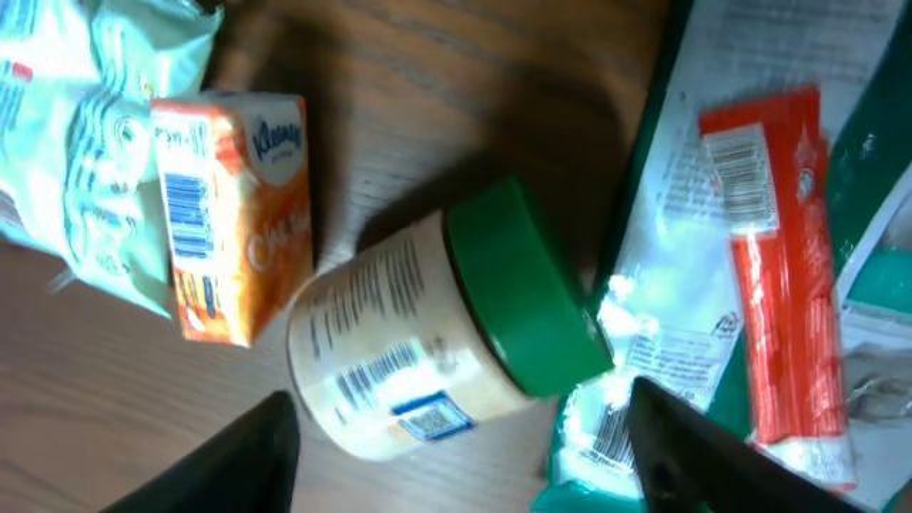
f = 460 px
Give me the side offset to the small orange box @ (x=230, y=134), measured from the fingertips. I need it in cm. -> left by 5.8 cm
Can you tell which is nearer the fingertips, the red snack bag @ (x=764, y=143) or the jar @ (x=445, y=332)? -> the jar
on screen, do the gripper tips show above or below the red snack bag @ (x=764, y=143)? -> below
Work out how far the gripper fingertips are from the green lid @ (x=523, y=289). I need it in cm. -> 3.6 cm
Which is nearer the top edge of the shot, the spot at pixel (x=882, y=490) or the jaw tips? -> the jaw tips
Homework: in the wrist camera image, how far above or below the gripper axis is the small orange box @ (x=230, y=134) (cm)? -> up by 5.0 cm
